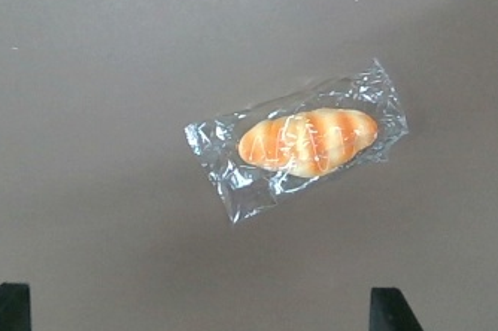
To center on the roll at column 307, row 140, the arm must translate right.
From where the picture was taken, the roll at column 307, row 140 is about 542 mm away.
